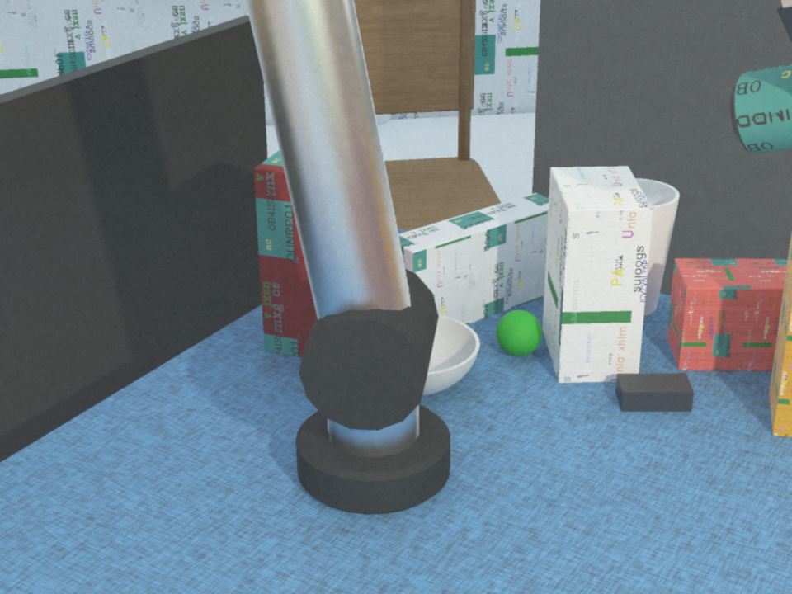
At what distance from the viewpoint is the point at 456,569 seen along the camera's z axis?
2.776 ft

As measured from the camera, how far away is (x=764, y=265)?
1092 mm

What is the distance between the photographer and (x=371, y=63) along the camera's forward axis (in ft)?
8.913

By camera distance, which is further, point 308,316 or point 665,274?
point 665,274

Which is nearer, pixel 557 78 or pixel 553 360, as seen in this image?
pixel 553 360

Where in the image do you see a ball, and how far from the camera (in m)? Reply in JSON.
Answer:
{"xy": [519, 332], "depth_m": 1.087}

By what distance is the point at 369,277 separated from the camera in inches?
33.36

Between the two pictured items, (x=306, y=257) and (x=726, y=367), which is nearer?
(x=306, y=257)

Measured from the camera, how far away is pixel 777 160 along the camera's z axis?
1.487 metres

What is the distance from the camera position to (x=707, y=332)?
1069mm

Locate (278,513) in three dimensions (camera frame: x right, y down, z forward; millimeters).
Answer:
(-83, 153, 904)

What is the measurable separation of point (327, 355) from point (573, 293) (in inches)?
10.27

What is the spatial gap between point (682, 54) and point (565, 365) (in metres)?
0.592

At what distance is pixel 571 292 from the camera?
40.58 inches

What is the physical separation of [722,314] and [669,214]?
0.384ft

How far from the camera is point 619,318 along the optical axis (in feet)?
3.421

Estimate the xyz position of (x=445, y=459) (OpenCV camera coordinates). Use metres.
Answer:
(0.035, 0.117, 0.918)

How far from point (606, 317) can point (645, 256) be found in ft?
0.199
